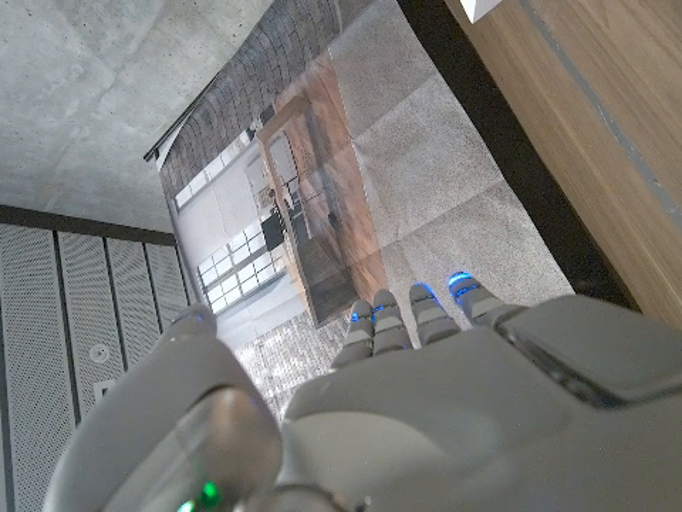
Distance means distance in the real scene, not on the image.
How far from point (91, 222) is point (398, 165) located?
1.521m

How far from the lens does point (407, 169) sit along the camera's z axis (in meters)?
0.633

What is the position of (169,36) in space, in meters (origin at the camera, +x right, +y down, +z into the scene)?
(-0.513, -0.599, 0.912)

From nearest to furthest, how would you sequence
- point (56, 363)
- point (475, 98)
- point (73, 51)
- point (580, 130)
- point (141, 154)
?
point (580, 130)
point (475, 98)
point (73, 51)
point (56, 363)
point (141, 154)

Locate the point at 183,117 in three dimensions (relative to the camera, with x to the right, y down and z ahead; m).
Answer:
(-0.511, -0.411, 0.986)

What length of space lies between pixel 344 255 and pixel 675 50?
0.499 metres

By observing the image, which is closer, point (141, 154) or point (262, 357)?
point (262, 357)

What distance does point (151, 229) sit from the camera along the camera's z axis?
166.4 cm

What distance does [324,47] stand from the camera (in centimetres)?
75.6

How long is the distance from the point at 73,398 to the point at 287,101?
121.0 centimetres

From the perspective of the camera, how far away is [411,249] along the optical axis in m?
0.611

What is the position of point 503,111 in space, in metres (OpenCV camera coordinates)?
(0.282, -0.232, 0.605)

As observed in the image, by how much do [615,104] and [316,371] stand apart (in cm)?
57.8

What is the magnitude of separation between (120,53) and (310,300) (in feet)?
2.941

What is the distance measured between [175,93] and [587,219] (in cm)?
119.5

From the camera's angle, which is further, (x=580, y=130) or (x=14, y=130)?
(x=14, y=130)

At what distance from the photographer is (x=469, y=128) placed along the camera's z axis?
594 mm

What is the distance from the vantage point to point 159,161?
102.1cm

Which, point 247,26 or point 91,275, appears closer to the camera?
point 247,26

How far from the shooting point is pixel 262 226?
780 millimetres

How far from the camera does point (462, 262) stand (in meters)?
0.569

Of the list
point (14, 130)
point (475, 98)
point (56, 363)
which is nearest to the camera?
point (475, 98)

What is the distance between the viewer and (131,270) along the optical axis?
4.768 ft
